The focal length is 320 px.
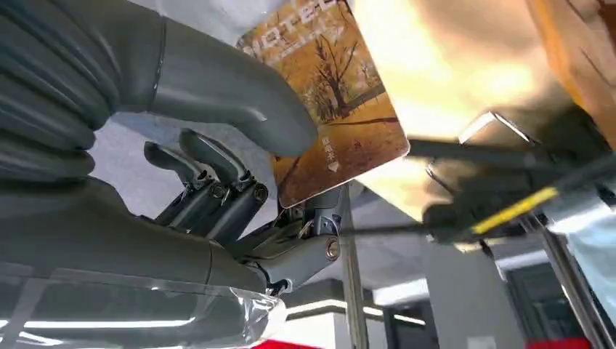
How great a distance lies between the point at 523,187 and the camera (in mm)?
245

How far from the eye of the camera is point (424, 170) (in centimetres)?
32.9

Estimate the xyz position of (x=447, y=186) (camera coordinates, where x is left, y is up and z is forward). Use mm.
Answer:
(-148, -10, 333)

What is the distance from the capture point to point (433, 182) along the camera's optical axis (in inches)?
13.49

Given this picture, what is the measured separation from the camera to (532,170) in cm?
24.1

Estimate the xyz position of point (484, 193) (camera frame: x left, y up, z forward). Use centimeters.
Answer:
(-15.5, -1.5, 27.5)

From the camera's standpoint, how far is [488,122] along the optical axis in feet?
0.855

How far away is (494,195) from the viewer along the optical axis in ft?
0.878

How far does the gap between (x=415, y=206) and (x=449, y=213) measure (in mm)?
93

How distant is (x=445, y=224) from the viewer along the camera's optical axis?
0.998 ft

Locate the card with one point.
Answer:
(330, 109)

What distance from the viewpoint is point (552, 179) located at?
0.230 metres
